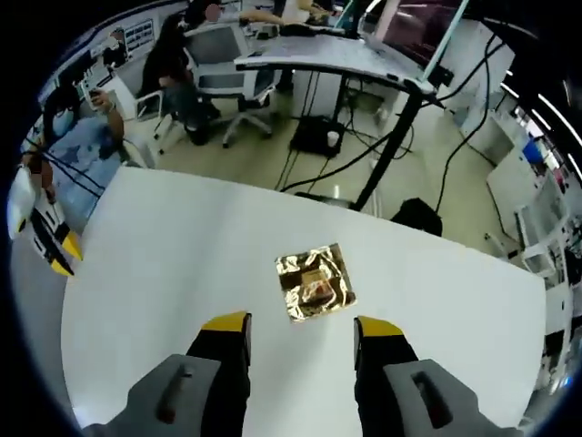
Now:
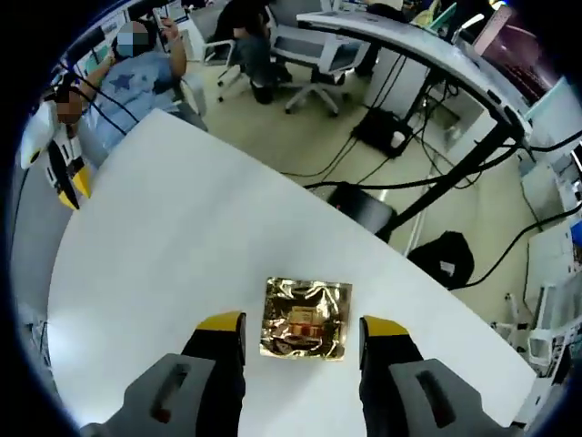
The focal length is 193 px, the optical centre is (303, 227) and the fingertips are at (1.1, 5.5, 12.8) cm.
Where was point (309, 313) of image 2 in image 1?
[315, 274]
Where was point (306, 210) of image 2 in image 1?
[282, 207]
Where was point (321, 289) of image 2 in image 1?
[317, 254]
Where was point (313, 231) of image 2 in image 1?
[295, 219]
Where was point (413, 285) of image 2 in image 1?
[396, 239]
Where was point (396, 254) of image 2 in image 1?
[370, 217]
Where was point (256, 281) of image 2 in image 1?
[267, 267]
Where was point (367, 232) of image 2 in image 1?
[340, 208]
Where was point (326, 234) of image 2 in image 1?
[306, 217]
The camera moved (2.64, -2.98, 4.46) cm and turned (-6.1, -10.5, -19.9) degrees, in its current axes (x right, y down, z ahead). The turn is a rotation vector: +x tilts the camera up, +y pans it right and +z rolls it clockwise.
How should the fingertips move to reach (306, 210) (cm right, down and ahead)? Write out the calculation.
Same point in image 1: (282, 207)
Lens distortion: small
With the camera's turn undone = (282, 207) rotated by (6.1, 10.5, 19.9) degrees = (329, 186)
Shift in y = 186 - 210 = -24 px
Pixels from centre = 186 - 227 = -41 px
Depth = (focal length * move down - pixels from centre * move ahead) / shift = (193 * (-2.98) - (-41) * 4.46) / (-24) = (-575.14 - (-182.86)) / (-24) = -392.28 / (-24) = 16.3 cm
Right of the camera = (x - centre x) * depth / focal length = (306 - 303) * 16.3 / 193 = 0.3 cm
Down from the camera = (y - centre y) * depth / focal length = (210 - 227) * 16.3 / 193 = -1.4 cm
From the fingertips = (right, down, depth) - fingertips = (0.3, -1.4, 16.3) - (1.1, 5.5, 12.8) = (-0.8, -6.9, 3.5) cm
Between the fingers? no
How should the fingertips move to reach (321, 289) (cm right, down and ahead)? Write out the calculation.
Same point in image 1: (317, 254)
Lens distortion: small
With the camera's turn undone = (317, 254) rotated by (6.1, 10.5, 19.9) degrees = (346, 243)
Shift in y = 243 - 289 = -46 px
Pixels from centre = 243 - 227 = 16 px
Depth = (focal length * move down - pixels from centre * move ahead) / shift = (193 * (-2.98) - 16 * 4.46) / (-46) = (-575.14 - 71.36) / (-46) = -646.5 / (-46) = 14.1 cm
Right of the camera = (x - centre x) * depth / focal length = (321 - 303) * 14.1 / 193 = 1.3 cm
Down from the camera = (y - centre y) * depth / focal length = (289 - 227) * 14.1 / 193 = 4.5 cm
From the fingertips = (right, down, depth) - fingertips = (1.3, 4.5, 14.1) - (1.1, 5.5, 12.8) = (0.2, -1.0, 1.3) cm
Between the fingers? maybe
